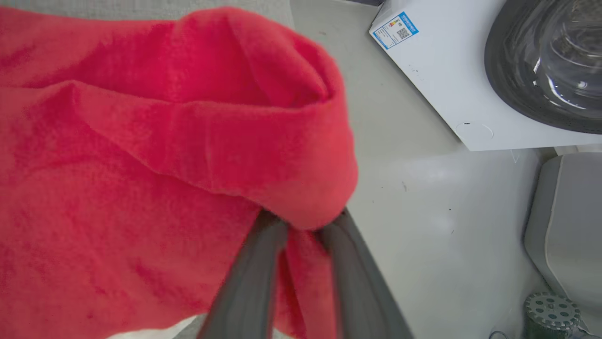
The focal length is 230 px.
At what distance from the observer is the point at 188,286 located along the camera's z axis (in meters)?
0.122
